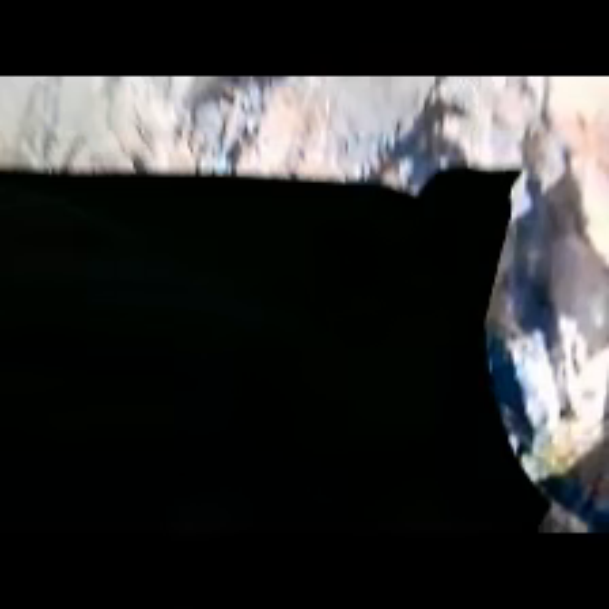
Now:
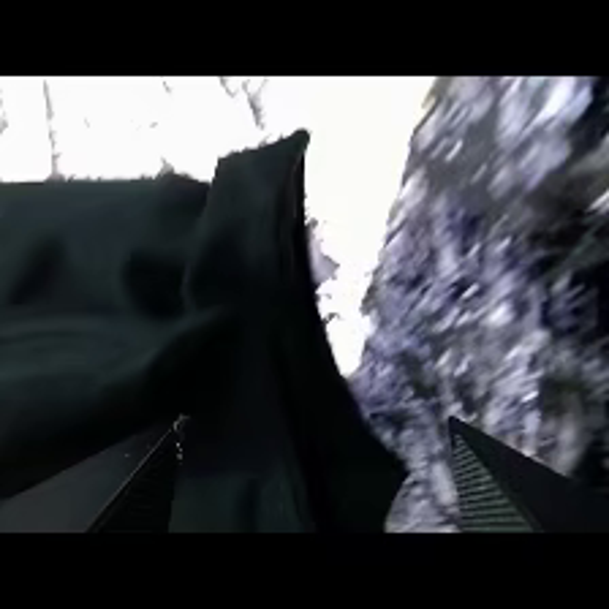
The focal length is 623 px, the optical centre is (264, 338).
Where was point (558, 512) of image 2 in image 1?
on the gripper
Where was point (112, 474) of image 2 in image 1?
on the gripper
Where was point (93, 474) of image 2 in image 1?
on the gripper
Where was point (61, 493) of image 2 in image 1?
on the gripper
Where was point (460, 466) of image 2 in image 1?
on the gripper
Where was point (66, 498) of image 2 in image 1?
on the gripper
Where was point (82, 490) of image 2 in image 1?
on the gripper
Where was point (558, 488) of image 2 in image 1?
on the gripper
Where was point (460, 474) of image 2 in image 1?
on the gripper
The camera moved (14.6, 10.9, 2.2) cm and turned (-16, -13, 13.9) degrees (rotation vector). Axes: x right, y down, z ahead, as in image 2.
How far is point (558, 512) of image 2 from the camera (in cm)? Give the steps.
Same point in image 1: it moves with the camera, so can't triangulate
Depth ≈ 11.1 cm
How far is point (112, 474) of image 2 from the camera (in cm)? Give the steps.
Same point in image 1: it moves with the camera, so can't triangulate
Depth ≈ 12.6 cm
